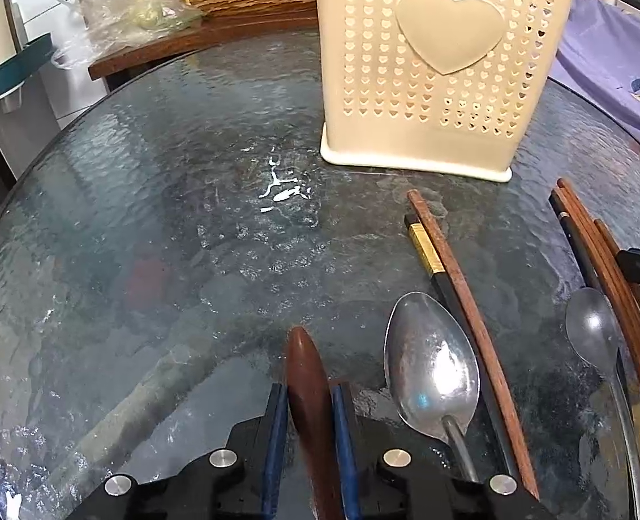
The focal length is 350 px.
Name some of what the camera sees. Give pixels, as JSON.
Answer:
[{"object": "glass table", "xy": [132, 262]}]

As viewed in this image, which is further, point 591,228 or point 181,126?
point 181,126

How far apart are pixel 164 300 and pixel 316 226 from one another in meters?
0.087

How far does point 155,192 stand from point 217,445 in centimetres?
16.9

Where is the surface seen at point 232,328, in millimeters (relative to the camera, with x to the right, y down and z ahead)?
(-38, 30, 148)

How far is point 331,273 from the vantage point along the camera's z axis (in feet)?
0.546

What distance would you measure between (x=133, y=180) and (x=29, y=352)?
0.462ft

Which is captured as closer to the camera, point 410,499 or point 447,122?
point 410,499

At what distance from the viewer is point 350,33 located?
0.499 feet

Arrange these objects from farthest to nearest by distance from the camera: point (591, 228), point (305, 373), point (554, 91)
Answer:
point (554, 91) > point (591, 228) > point (305, 373)

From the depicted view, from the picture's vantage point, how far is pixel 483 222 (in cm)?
19.0

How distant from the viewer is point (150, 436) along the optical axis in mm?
115

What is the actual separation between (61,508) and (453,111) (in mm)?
286

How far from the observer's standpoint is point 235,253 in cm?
17.5

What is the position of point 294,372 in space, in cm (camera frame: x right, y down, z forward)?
(-0.8, 3.7, 11.2)

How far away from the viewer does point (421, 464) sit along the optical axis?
0.230 ft

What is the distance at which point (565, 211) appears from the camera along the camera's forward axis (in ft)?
0.629

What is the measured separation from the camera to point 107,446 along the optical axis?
0.111 m
